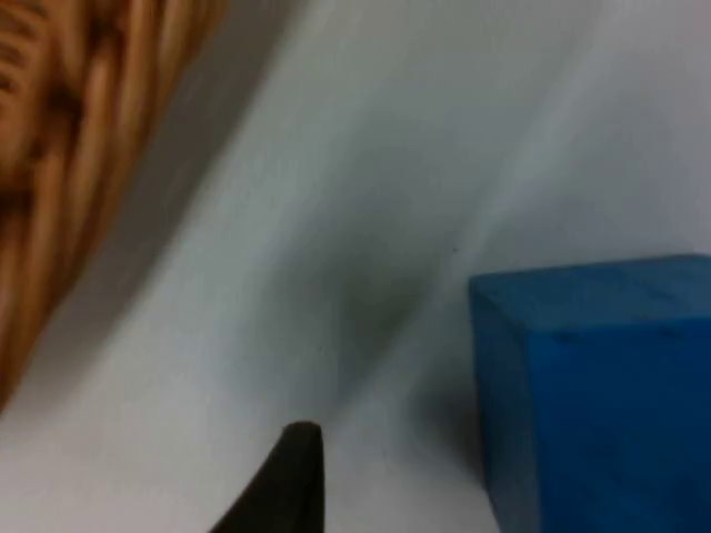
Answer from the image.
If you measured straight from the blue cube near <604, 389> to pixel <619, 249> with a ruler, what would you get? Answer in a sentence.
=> The 3D distance between the blue cube near <604, 389> and pixel <619, 249> comes to 55 mm.
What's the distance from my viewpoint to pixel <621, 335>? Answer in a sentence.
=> The camera's distance to pixel <621, 335> comes out to 96 mm.
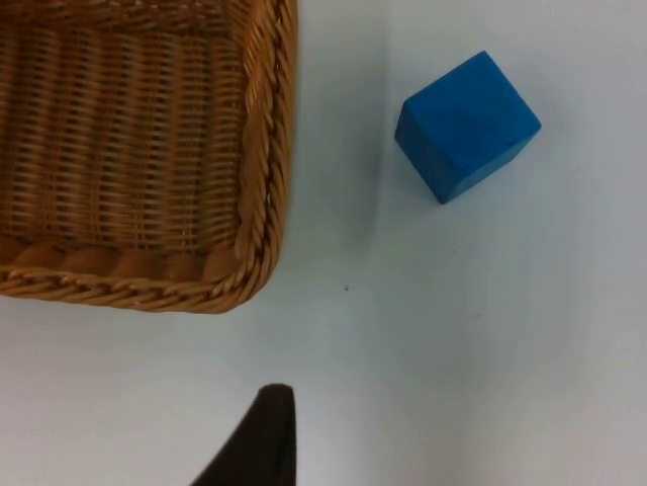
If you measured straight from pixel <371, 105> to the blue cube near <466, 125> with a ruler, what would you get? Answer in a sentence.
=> The 3D distance between pixel <371, 105> and the blue cube near <466, 125> comes to 73 mm.
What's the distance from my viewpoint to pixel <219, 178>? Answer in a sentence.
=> The camera's distance to pixel <219, 178> comes out to 345 mm.
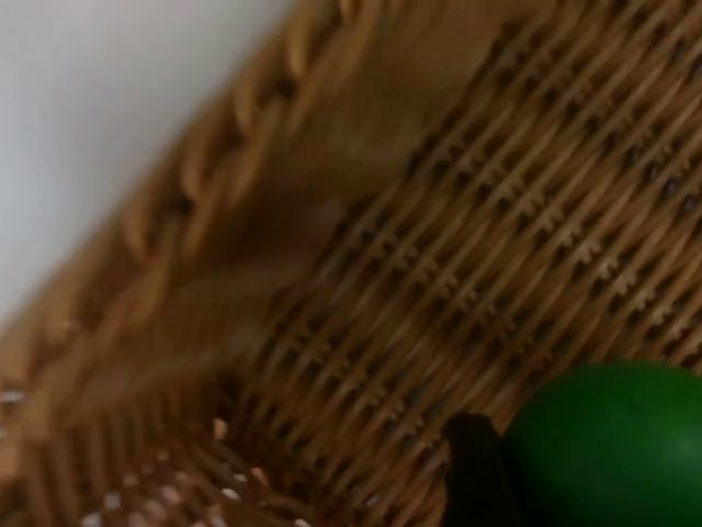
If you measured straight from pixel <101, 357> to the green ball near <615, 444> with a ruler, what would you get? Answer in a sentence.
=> The 3D distance between pixel <101, 357> and the green ball near <615, 444> comes to 77 mm.
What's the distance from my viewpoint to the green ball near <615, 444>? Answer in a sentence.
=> The camera's distance to the green ball near <615, 444> comes out to 100 mm.
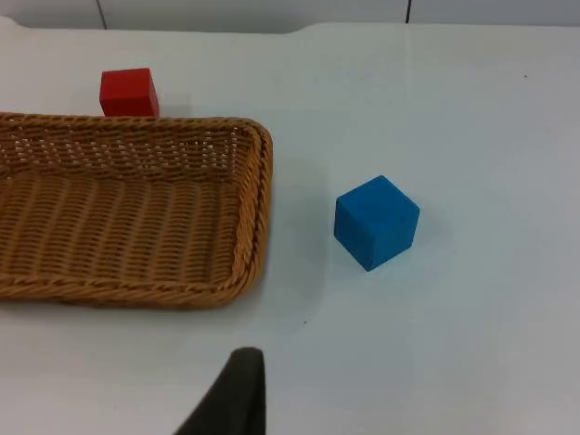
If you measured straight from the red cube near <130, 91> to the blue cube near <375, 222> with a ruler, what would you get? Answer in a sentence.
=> The 3D distance between the red cube near <130, 91> and the blue cube near <375, 222> comes to 289 mm.
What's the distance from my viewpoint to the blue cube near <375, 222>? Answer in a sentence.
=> The camera's distance to the blue cube near <375, 222> comes out to 453 mm.
